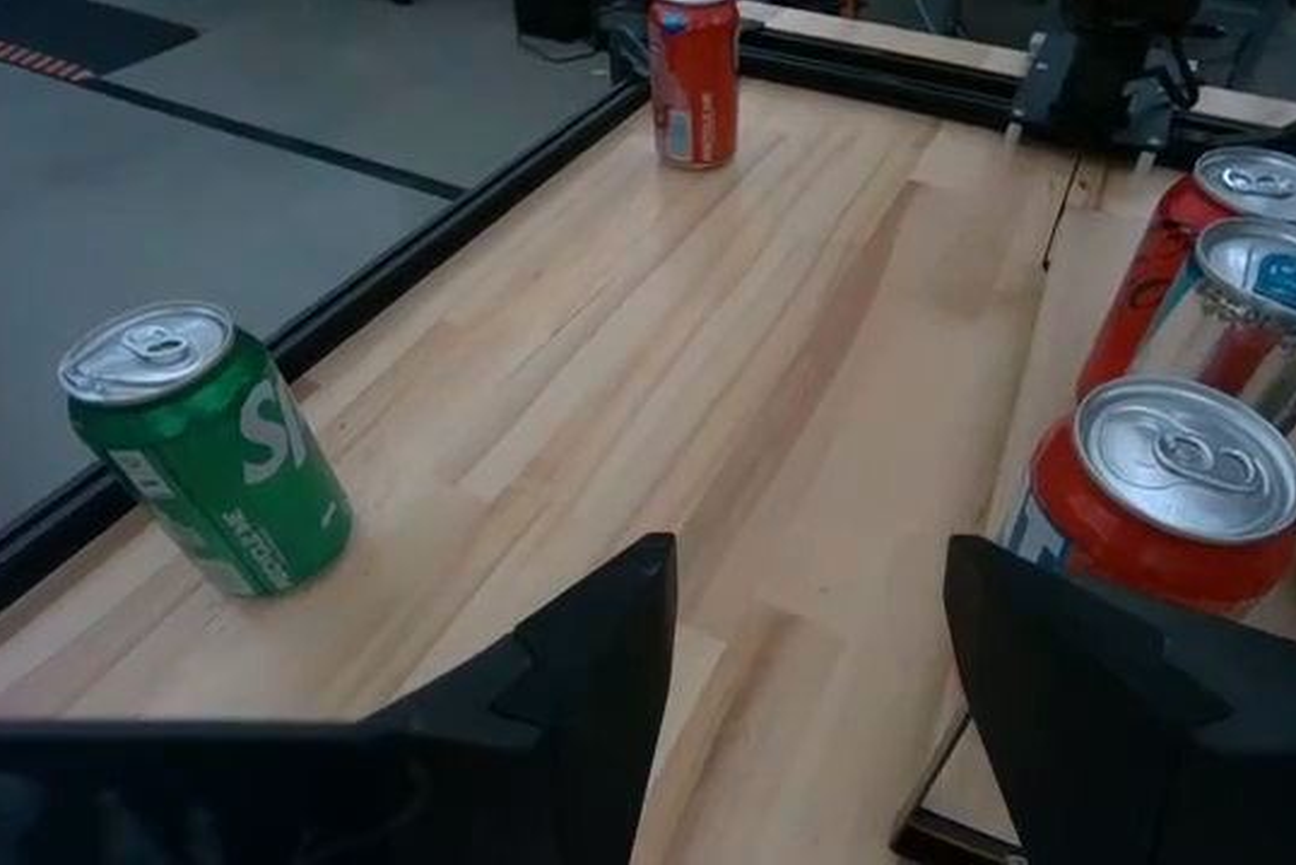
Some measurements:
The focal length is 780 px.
Pushing the orange can at (1157, 507) to the red can at (697, 61) moves it, in depth from the camera, farther
As the camera sees it, getting the silver-topped can at (1275, 302) to the orange can at (1157, 507) takes a move of 5.3 centimetres left, 5.5 centimetres down and 3.6 centimetres back.
The green can at (181, 408) lies, in relation to the silver-topped can at (1275, 302), on the left side of it in the image.
Toward the orange can at (1157, 507), the red can at (697, 61) must move in the image in this vertical direction: down.
